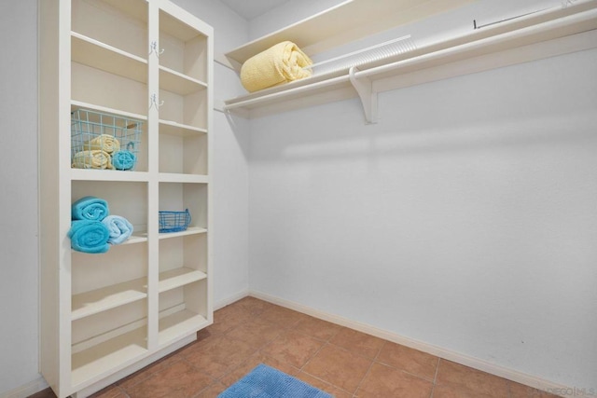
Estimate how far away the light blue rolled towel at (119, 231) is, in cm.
142.0
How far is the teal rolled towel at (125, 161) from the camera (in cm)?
148.8
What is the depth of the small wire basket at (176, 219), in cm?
193.6
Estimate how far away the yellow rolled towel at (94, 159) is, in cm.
139.6
